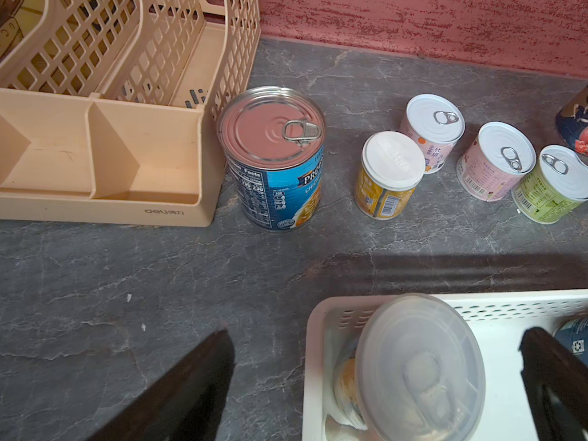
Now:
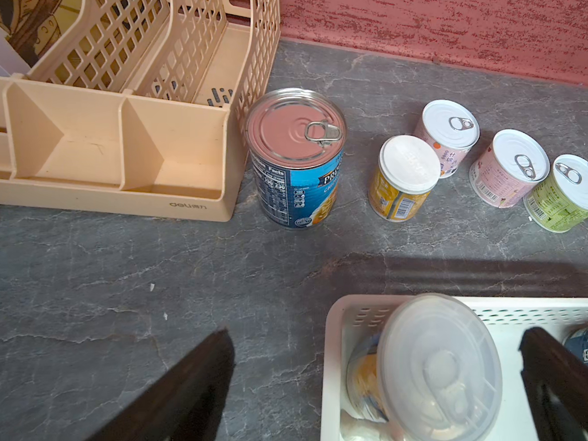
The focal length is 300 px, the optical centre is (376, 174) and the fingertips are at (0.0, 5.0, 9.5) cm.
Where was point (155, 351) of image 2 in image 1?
[133, 364]
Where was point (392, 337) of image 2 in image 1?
[370, 341]
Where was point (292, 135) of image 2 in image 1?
[269, 135]
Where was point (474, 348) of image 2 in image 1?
[457, 348]
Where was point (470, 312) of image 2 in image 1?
[452, 311]
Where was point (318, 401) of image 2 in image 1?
[302, 408]
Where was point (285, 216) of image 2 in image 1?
[267, 218]
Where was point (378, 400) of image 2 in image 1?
[358, 407]
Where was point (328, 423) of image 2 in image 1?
[310, 430]
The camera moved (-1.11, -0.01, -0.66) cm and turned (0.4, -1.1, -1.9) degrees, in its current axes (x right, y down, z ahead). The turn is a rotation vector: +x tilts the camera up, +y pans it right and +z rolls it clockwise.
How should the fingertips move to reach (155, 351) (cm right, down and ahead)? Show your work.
In image 1: (133, 364)
Lens distortion: small
Without the rotation = (133, 364) rotated by (-0.4, 1.1, 1.9) degrees = (135, 356)
Shift in x = 135 - 155 = -20 px
Pixels from centre = 135 - 376 = -241 px
Depth = (focal length * move right - pixels from centre * move ahead) / shift = (300 * (-1.11) - (-241) * (-0.66)) / (-20) = (-333 - 159.06) / (-20) = -492.06 / (-20) = 24.6 cm
Right of the camera: about -18.2 cm
Down from the camera: about 13.7 cm
From the fingertips = (right, down, depth) - fingertips = (-18.2, 13.7, 24.6) - (0.0, 5.0, 9.5) = (-18.2, 8.7, 15.1) cm
Is that point where the fingertips would close? no
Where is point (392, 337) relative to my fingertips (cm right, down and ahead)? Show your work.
In image 1: (370, 341)
Lens distortion: small
Without the rotation = (370, 341) rotated by (-0.4, 1.1, 1.9) degrees = (370, 343)
Shift in x = 370 - 392 = -22 px
Pixels from centre = 370 - 376 = -6 px
Depth = (focal length * move right - pixels from centre * move ahead) / shift = (300 * (-1.11) - (-6) * (-0.66)) / (-22) = (-333 - 3.96) / (-22) = -336.96 / (-22) = 15.3 cm
Right of the camera: about 0.8 cm
Down from the camera: about 7.8 cm
From the fingertips = (right, down, depth) - fingertips = (0.8, 7.8, 15.3) - (0.0, 5.0, 9.5) = (0.8, 2.8, 5.8) cm
Is that point where the fingertips would close? no
